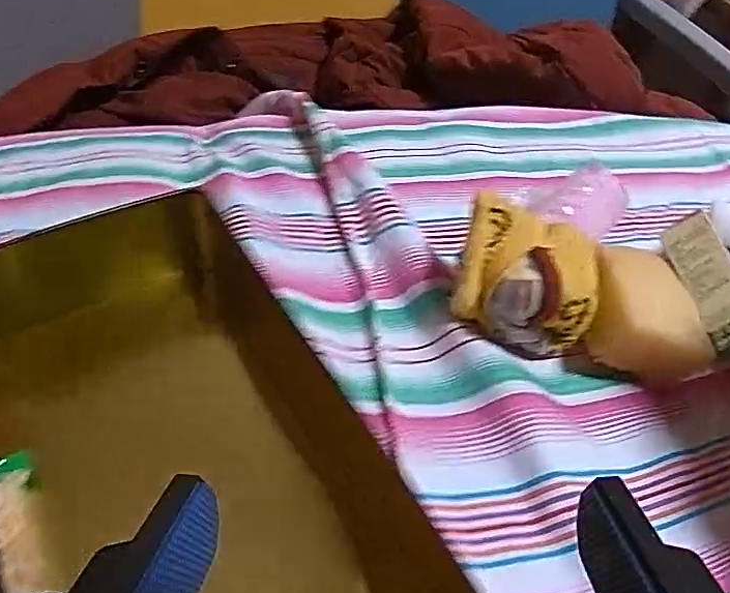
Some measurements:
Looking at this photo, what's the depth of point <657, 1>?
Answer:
approximately 872 millimetres
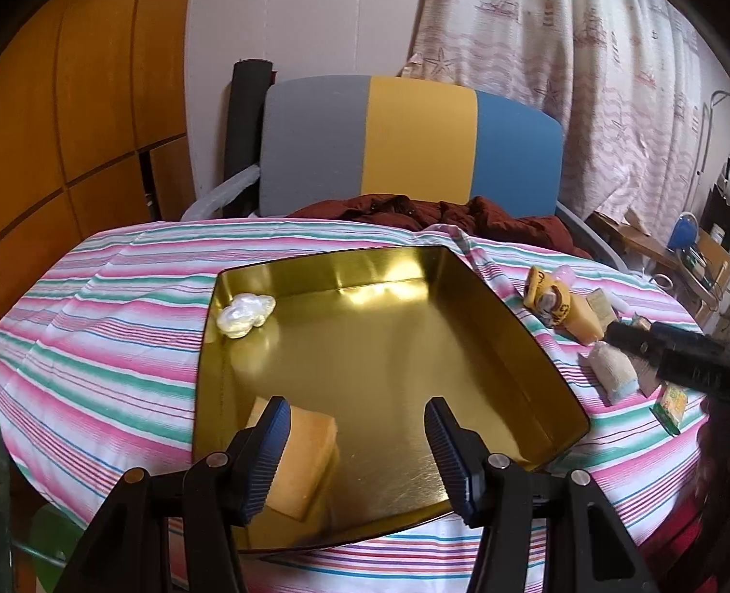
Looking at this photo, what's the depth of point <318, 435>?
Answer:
approximately 171 millimetres
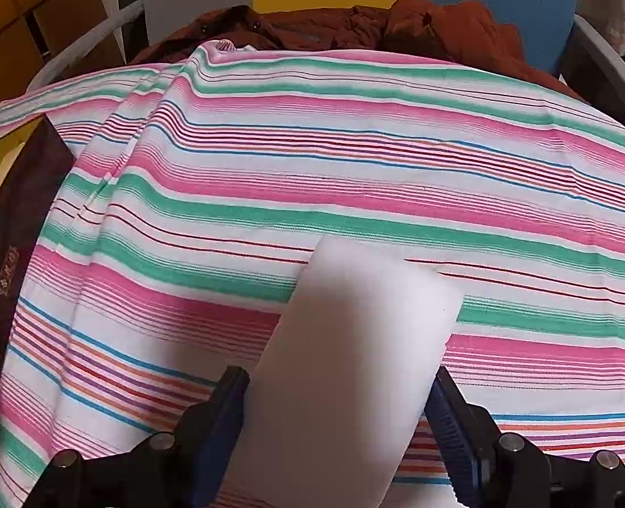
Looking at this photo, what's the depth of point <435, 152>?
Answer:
approximately 223 millimetres
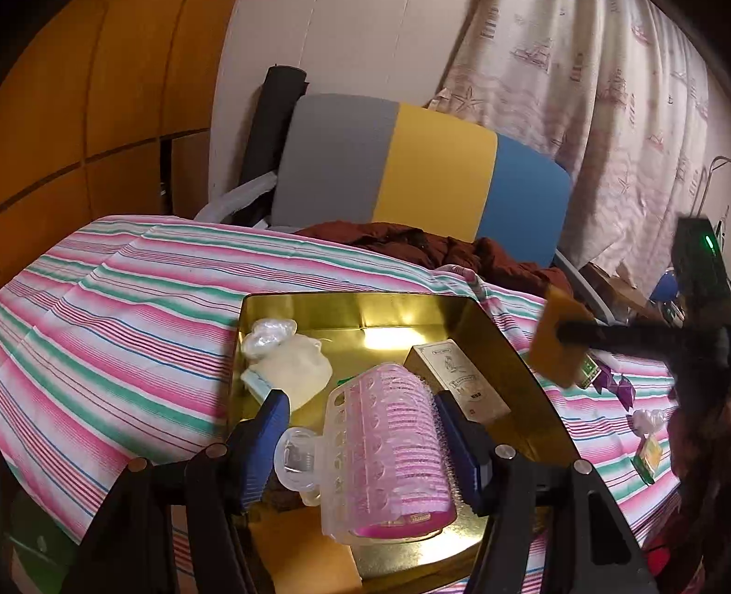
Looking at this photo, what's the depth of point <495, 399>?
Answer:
approximately 215 millimetres
